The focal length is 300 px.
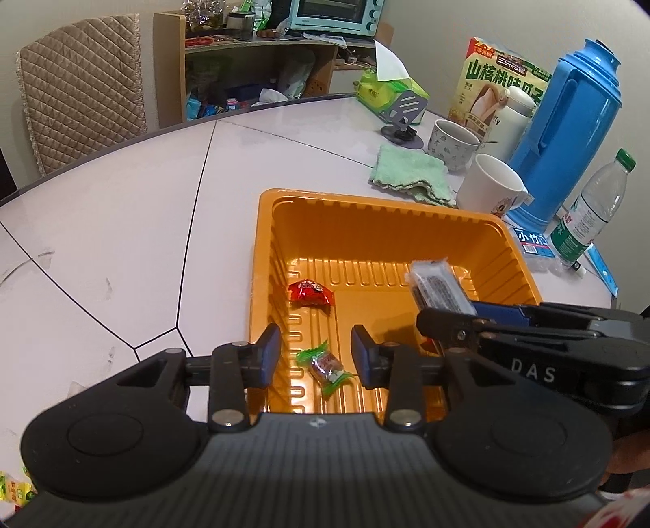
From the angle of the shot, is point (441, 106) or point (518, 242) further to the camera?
point (441, 106)

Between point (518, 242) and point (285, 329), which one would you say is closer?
point (285, 329)

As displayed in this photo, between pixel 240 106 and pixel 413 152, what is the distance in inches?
31.81

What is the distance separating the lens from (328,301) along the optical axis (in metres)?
0.27

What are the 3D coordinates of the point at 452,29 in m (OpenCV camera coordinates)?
(0.509, -0.860, 0.817)

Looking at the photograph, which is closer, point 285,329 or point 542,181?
point 285,329

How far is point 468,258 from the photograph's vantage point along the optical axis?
0.33m

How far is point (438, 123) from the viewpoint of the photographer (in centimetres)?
46.9

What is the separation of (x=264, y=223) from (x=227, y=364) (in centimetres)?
16.6

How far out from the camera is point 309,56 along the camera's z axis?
3.351 feet

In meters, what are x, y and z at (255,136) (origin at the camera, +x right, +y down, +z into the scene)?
(-0.099, -0.193, 0.452)

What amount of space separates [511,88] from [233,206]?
51.3 centimetres

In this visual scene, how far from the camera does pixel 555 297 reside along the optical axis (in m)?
0.34

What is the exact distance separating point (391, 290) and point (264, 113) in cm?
40.3

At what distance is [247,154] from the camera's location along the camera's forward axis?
413 mm

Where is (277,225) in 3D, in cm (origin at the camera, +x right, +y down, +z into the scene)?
(-3.5, -2.8, 26.1)

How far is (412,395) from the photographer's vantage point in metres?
0.07

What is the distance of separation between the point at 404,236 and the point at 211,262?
19.6cm

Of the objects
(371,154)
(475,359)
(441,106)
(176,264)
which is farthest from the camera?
(441,106)

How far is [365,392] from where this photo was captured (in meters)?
0.23

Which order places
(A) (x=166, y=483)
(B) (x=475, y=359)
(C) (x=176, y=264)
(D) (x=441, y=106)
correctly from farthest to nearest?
(D) (x=441, y=106) > (C) (x=176, y=264) > (B) (x=475, y=359) > (A) (x=166, y=483)

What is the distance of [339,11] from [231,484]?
52.79 inches

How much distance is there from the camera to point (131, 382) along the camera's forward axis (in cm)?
7.2
